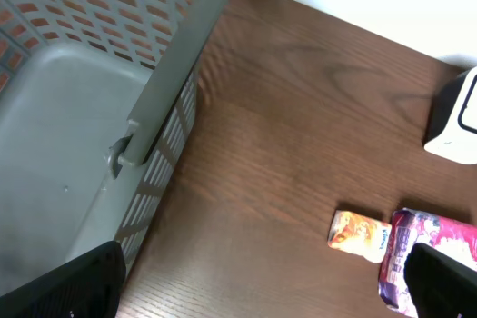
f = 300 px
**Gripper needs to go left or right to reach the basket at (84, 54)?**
Pretty sure it's left.

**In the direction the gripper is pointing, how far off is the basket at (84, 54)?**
Estimated 13.6 inches.

